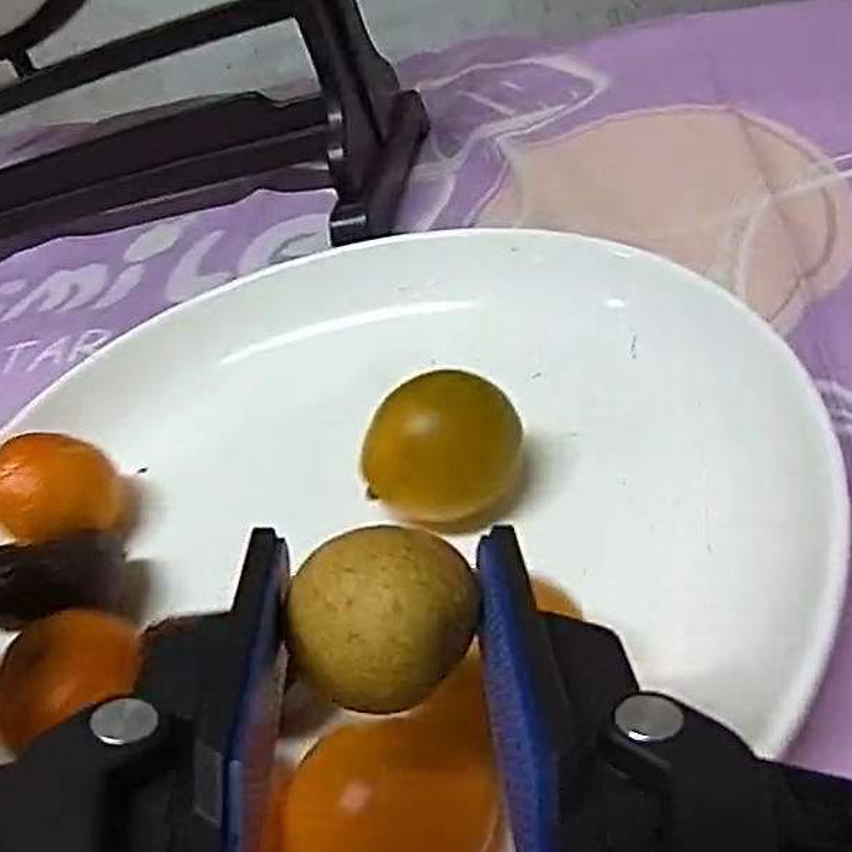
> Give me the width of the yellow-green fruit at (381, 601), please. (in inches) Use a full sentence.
Edge to edge, the yellow-green fruit at (381, 601) spans 0.9 in.
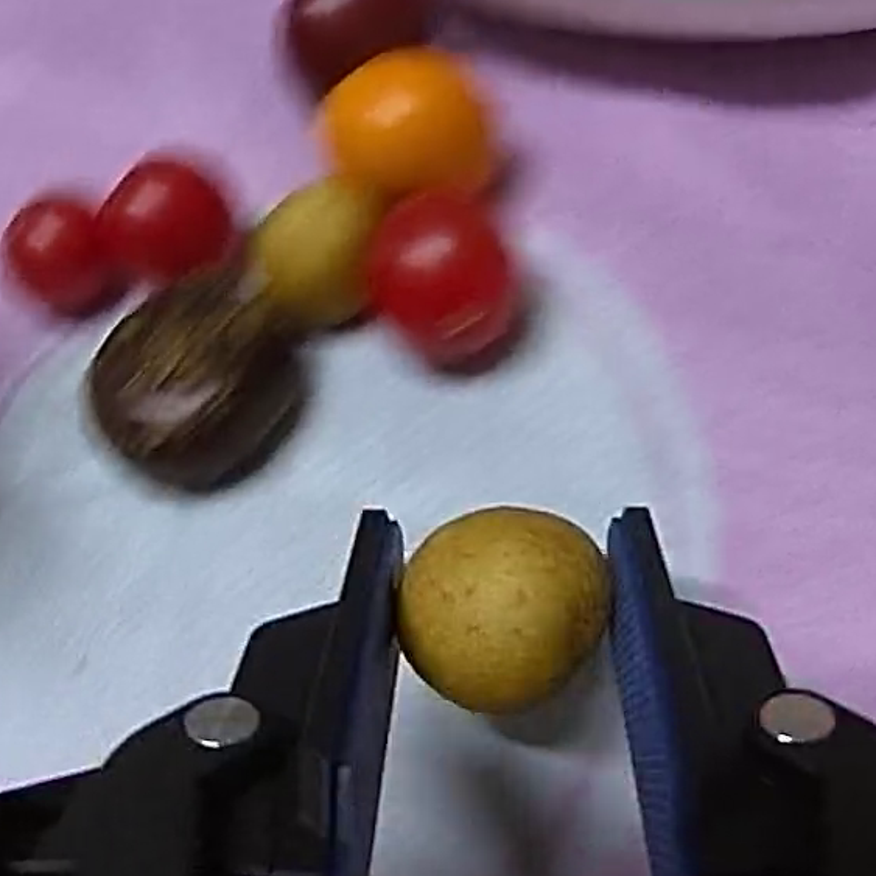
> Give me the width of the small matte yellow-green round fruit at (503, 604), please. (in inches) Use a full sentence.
Edge to edge, the small matte yellow-green round fruit at (503, 604) spans 0.9 in.
